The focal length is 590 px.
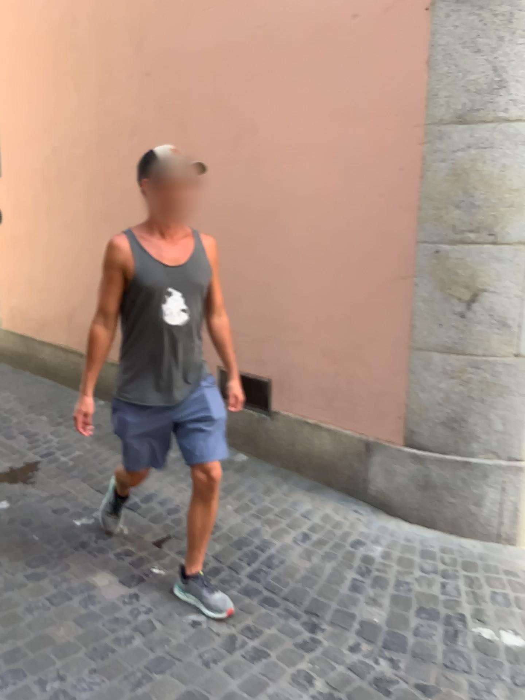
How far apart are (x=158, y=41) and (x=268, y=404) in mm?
2387

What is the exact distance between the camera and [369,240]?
2912 mm

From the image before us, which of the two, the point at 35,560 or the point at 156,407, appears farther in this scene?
the point at 35,560

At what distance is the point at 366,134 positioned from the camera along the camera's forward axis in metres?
2.82

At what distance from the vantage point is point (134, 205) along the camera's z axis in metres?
4.25

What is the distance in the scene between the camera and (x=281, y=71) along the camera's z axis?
310 cm

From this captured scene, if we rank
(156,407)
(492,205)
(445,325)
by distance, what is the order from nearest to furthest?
(156,407)
(492,205)
(445,325)

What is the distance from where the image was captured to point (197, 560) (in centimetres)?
248

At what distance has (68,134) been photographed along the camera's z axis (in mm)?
4570

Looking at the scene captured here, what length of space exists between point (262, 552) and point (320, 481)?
2.32ft

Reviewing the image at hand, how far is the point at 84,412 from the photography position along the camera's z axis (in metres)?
2.29

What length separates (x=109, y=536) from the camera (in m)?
2.92

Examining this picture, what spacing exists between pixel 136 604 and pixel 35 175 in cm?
377

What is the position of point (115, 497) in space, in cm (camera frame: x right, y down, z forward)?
(-74, 74, 292)

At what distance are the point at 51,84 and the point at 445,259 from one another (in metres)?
3.51

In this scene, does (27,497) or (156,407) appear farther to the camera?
(27,497)

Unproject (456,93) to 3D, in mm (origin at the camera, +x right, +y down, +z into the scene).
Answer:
(829, -1095, 2531)

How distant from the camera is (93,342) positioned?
7.56ft

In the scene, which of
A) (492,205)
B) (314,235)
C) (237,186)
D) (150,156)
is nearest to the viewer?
(150,156)

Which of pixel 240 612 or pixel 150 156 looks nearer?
pixel 150 156

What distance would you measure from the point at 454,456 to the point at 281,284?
1.30 metres

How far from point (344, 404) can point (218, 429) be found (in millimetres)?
979

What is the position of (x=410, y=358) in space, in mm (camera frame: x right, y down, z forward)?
(716, 50, 2879)
